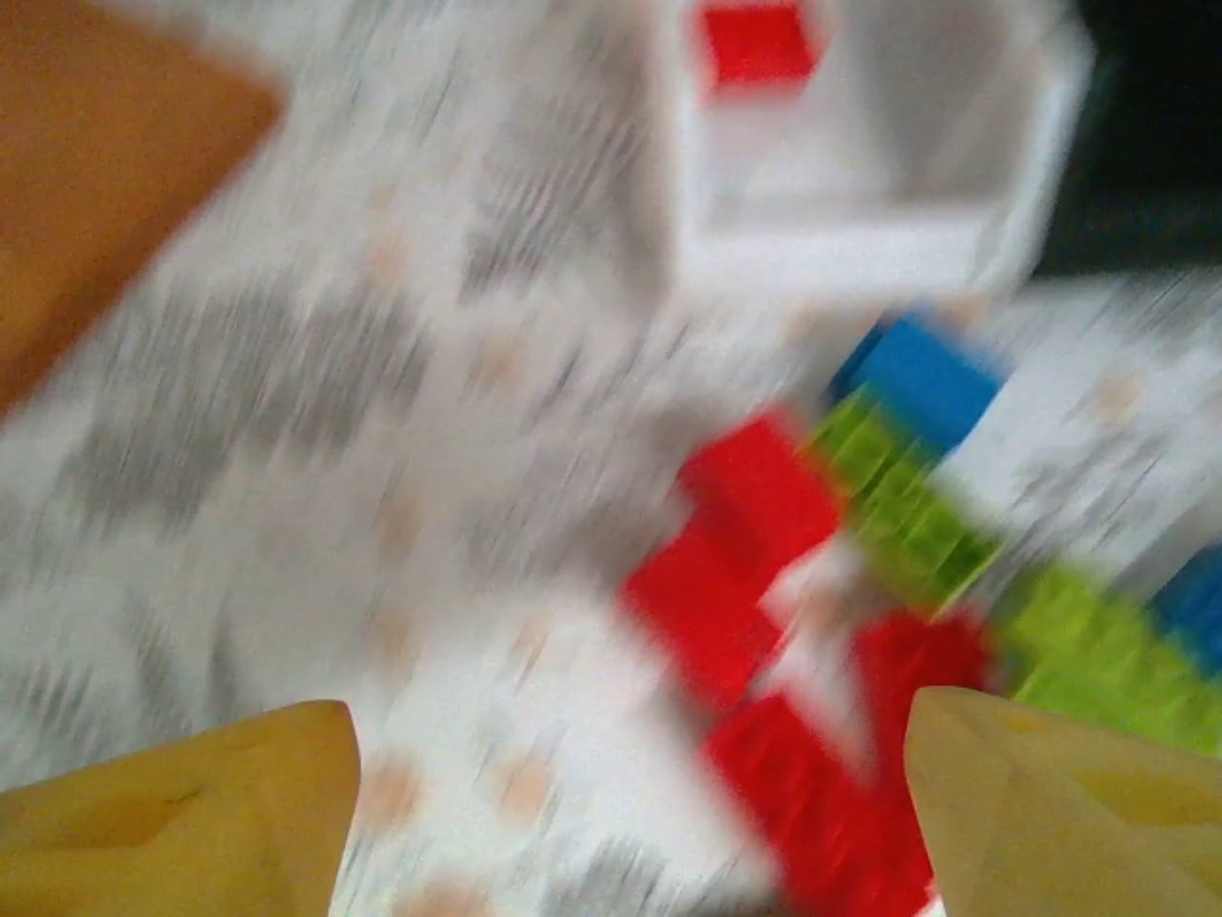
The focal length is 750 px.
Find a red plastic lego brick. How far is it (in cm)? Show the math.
Location: (684, 593)
Opposite edges: (654, 555), (753, 679)
Size in the image = sqrt((753 - 654)**2 + (679 - 555)**2) = 159 px
Physical size ~ 4.1 cm
Depth = focal length * physical size / size in the image = 750 * 4.1 / 159 = 19.3 cm
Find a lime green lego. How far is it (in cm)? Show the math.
Location: (923, 549)
Opposite edges: (825, 419), (963, 590)
Size in the image = sqrt((963 - 825)**2 + (590 - 419)**2) = 220 px
Physical size ~ 6.4 cm
Depth = focal length * physical size / size in the image = 750 * 6.4 / 220 = 21.8 cm
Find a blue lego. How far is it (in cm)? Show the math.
Location: (930, 386)
Opposite edges: (860, 344), (972, 427)
Size in the image = sqrt((972 - 860)**2 + (427 - 344)**2) = 139 px
Physical size ~ 4.2 cm
Depth = focal length * physical size / size in the image = 750 * 4.2 / 139 = 22.7 cm
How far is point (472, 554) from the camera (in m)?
0.231
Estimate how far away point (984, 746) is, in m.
0.074
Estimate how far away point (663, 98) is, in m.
0.210
